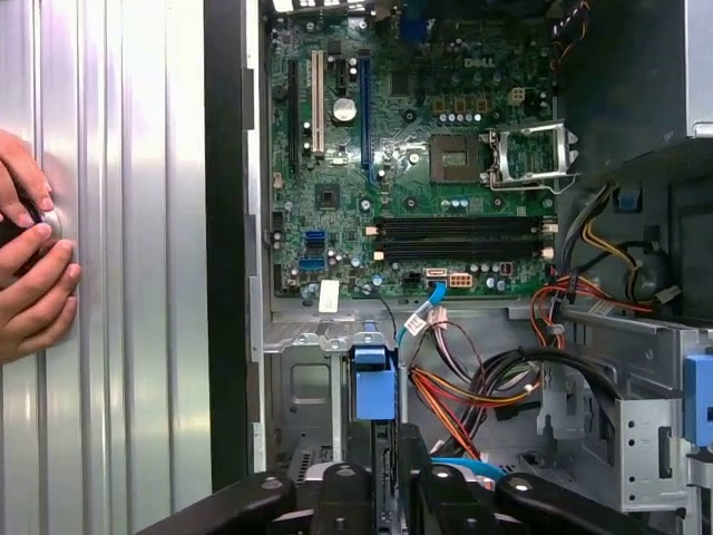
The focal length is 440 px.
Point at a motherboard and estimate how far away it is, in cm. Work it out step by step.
Location: (387, 208)
Edge pixels: (413, 29), (413, 294)
Apparent size = 294 - 29 = 265 px
Actual size ≈ 22.6 cm
Depth = focal length * actual size / apparent size = 440 * 22.6 / 265 = 37.5 cm
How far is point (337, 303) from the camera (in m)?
0.316
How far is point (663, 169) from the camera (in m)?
0.319
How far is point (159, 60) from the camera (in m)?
0.396
